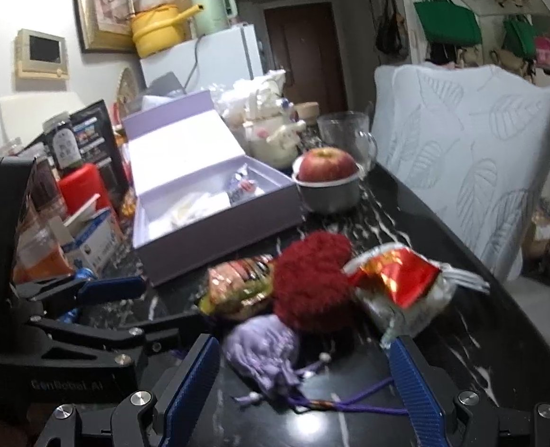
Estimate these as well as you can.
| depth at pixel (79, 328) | 11.2 centimetres |
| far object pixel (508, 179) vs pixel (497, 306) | Pixel (508, 179) |
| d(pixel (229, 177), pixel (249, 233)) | 22.0 centimetres |
